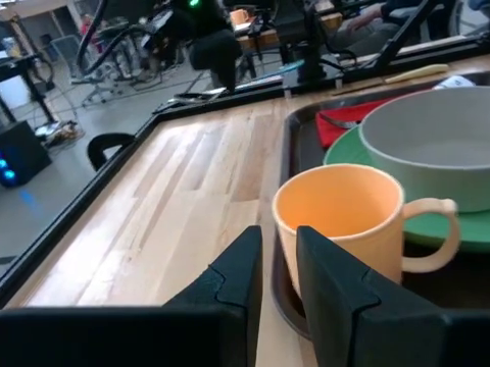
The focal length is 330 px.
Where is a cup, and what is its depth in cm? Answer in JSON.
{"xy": [343, 199], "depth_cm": 25.4}
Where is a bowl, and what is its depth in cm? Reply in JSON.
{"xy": [470, 142], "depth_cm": 35.7}
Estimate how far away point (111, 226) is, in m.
0.431
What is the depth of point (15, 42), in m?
3.624
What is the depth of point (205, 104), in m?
0.755
